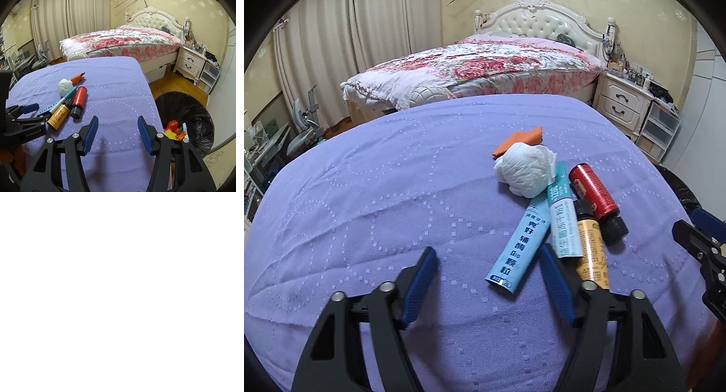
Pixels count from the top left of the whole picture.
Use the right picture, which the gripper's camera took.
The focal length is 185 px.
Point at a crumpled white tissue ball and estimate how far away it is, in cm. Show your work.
Location: (524, 170)
Edge pixels: (506, 150), (548, 184)
Size in the image = sqrt((548 - 506)^2 + (184 - 150)^2) = 54 px
Physical size ≈ 4.2 cm
Depth = focal length * physical size / size in the image = 185 * 4.2 / 54 = 14.4 cm
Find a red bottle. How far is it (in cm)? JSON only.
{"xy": [596, 196], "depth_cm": 12.6}
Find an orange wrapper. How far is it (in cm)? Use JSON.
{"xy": [519, 137], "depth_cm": 17.6}
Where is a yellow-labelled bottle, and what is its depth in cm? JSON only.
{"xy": [590, 250], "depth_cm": 9.7}
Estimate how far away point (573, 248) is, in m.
0.098
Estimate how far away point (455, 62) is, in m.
0.487
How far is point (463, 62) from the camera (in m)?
0.492
